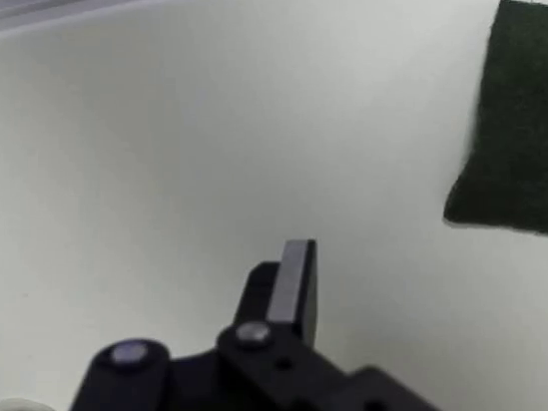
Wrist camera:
How much deeper does point 355,231 sit in the image than point 146,353? Round it.
Answer:
roughly 33 cm
Which of point 353,141 and point 262,380 is at the greater distance from the camera?
Answer:
point 353,141
What's the depth to point 184,403? Round it.
Answer:
roughly 11 cm
Distance from point 262,380 to point 353,141? Round it.
Answer:
roughly 31 cm
Tell me if point 68,75 is farther away than point 527,391.
Answer:
no
Report the point-to-point distance between point 184,403 and point 146,353. Round it.
Answer:
roughly 1 cm
